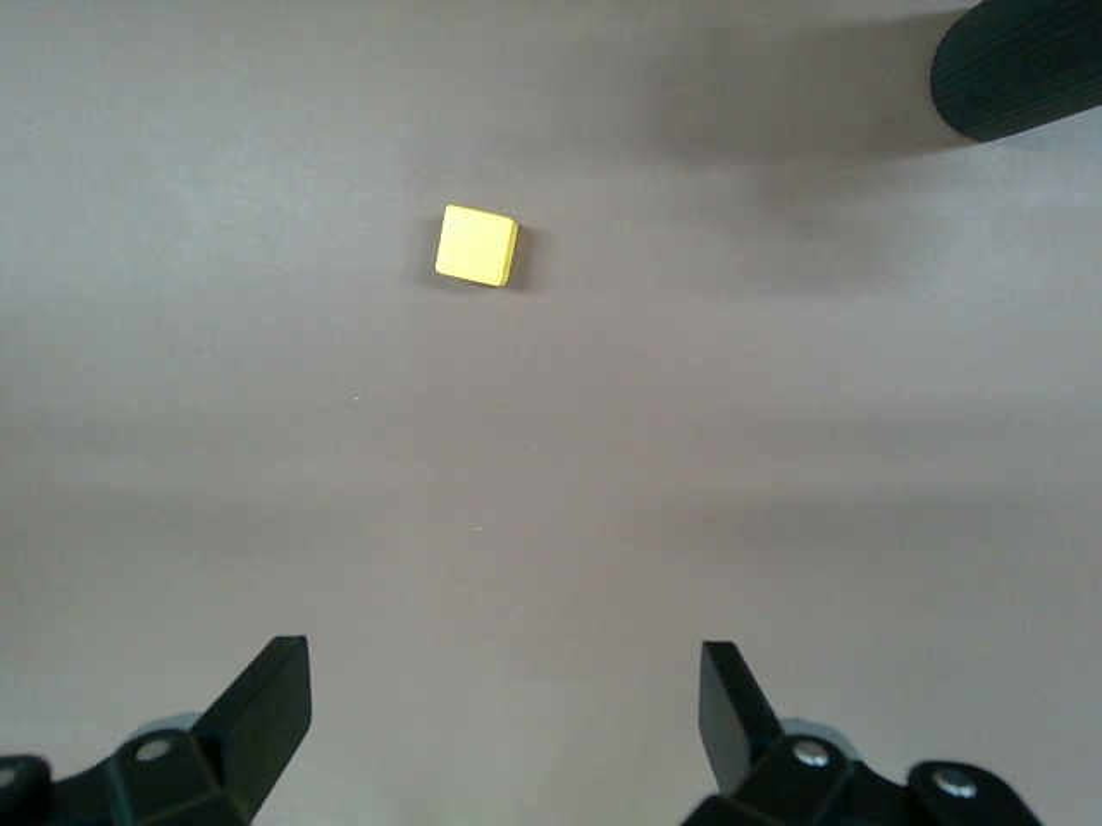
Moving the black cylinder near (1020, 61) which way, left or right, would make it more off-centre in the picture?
Right
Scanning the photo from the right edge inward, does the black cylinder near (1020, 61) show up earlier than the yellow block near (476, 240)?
Yes
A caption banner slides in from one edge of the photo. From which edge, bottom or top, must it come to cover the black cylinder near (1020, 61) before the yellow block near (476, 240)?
Top
